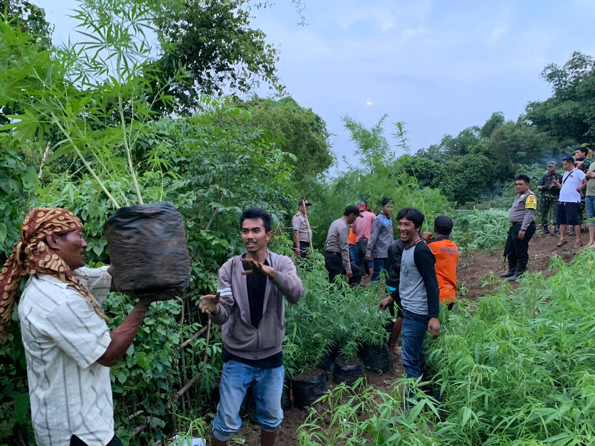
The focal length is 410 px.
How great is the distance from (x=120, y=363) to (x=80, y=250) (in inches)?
45.4

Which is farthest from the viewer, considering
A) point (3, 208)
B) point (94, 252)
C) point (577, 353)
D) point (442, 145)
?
point (442, 145)

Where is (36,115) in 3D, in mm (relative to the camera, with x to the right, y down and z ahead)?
(-1200, -492, 1867)

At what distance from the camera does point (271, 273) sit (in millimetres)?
2428

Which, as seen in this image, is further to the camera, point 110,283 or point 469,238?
point 469,238

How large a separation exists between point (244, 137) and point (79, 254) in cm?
254

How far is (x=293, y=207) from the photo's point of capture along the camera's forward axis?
9.12 metres

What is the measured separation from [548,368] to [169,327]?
2768 millimetres

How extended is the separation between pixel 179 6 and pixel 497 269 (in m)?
8.34

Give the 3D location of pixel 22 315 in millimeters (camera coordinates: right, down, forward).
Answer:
(-1147, 384, 1694)

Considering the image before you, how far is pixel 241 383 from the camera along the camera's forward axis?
106 inches

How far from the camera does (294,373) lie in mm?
3969

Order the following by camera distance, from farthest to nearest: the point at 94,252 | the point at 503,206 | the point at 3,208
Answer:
the point at 503,206 > the point at 94,252 > the point at 3,208

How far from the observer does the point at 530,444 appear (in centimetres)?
198

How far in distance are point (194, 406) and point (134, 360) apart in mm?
1144

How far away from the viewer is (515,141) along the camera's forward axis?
2922cm

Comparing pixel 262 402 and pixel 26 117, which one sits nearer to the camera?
pixel 26 117

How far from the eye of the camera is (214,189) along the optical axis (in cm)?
390

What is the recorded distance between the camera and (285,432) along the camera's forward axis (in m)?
3.69

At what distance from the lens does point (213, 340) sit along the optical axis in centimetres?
379

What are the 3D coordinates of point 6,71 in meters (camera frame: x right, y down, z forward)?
(-1.26, -0.66, 1.76)

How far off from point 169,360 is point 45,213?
1658 millimetres

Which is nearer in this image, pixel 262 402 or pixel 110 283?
pixel 110 283
